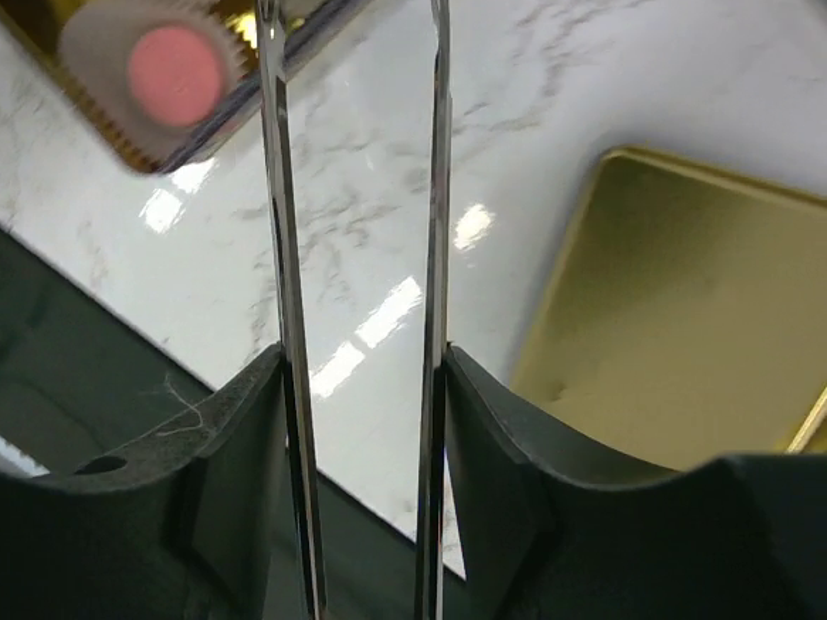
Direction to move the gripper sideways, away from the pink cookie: right.
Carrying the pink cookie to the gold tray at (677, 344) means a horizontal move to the right in the frame.
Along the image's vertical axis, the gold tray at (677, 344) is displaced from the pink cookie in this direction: down.
